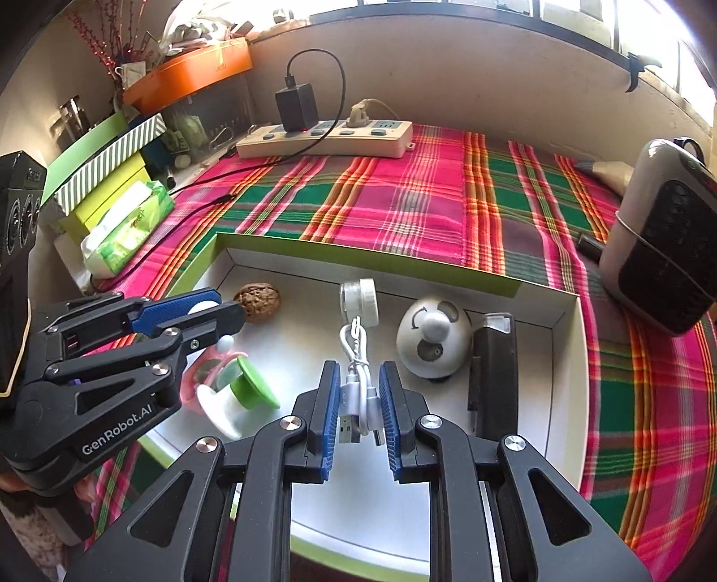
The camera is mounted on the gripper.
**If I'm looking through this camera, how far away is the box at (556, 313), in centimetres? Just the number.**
12.9

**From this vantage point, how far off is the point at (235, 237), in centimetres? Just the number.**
17.8

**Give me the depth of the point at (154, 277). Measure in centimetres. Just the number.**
22.1

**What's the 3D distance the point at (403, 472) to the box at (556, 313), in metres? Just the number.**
0.127

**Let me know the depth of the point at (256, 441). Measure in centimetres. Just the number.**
6.9

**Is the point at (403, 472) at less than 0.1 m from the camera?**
Yes

